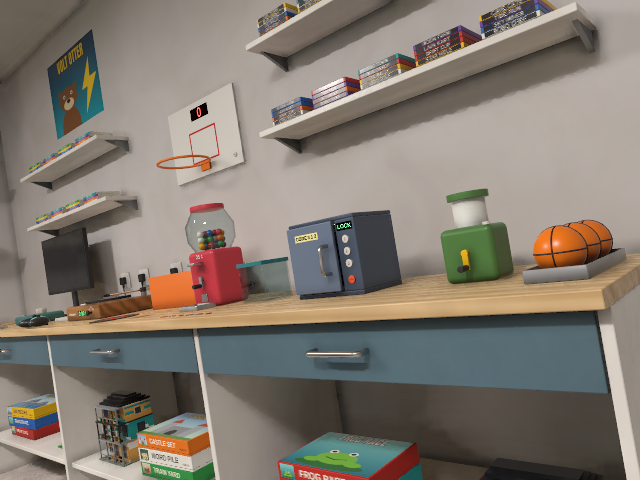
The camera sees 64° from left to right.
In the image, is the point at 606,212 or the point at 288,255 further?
the point at 288,255

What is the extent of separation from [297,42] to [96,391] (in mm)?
1646

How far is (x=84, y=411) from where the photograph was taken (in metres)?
2.159

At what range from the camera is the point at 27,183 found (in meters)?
3.483

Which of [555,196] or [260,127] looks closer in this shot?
[555,196]

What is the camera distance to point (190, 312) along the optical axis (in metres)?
1.587

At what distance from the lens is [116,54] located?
2608 millimetres

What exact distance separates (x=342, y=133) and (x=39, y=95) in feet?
8.029

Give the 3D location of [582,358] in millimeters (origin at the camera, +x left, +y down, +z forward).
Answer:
(-396, 179, 780)

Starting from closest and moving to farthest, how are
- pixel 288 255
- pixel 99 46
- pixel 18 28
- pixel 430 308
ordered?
pixel 430 308 → pixel 288 255 → pixel 99 46 → pixel 18 28

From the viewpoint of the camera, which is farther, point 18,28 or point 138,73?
point 18,28

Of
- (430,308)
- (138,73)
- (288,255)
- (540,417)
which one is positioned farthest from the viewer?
(138,73)

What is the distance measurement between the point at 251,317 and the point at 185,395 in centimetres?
143.5

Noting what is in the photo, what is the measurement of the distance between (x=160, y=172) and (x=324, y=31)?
1.132m

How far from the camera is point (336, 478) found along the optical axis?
1237 millimetres

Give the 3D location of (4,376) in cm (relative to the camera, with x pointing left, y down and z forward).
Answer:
(174.3, 75.4, 285.7)

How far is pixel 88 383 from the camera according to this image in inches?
86.10

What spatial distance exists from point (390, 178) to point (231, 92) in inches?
32.11

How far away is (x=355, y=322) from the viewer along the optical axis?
1059 mm

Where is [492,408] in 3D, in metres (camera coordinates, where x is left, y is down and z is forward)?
(-0.486, 0.475, 1.457)

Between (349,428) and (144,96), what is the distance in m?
1.774

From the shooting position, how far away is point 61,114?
120.57 inches

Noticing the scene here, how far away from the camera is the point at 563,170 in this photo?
1.284 metres
